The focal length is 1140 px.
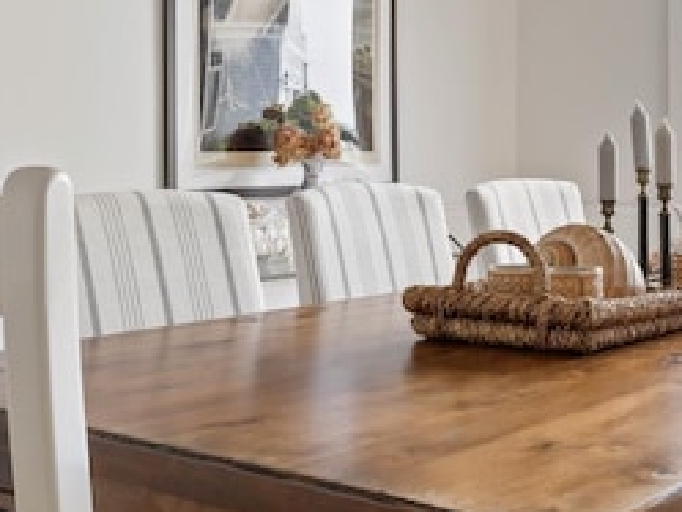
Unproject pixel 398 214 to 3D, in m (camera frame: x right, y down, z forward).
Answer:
(0.13, -0.09, 2.46)

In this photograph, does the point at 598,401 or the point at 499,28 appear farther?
the point at 499,28

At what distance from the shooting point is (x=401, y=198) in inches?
97.9

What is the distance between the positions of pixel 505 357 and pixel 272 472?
0.58 m

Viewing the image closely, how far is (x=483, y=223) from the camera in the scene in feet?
8.25

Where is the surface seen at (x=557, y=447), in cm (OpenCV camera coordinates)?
(19, 17, 101)

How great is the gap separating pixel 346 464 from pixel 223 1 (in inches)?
99.9

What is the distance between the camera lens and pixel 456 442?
1045 mm

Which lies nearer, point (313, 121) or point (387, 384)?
point (387, 384)

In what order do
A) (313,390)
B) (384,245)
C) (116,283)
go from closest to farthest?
(313,390)
(116,283)
(384,245)

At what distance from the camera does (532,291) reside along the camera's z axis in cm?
162

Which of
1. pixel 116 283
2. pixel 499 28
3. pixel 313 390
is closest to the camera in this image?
pixel 313 390

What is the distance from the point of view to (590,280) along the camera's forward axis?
1613 millimetres

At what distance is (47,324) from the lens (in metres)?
0.75

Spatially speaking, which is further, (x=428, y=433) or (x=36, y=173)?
(x=428, y=433)

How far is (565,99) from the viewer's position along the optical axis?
4163 millimetres

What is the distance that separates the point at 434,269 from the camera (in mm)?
2518

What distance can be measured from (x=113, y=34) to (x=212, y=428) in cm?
217

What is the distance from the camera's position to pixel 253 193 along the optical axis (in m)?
3.44

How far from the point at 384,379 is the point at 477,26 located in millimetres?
3028

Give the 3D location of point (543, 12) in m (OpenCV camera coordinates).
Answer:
(0.76, -0.92, 4.21)

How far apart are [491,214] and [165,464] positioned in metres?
1.56

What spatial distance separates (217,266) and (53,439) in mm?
1340
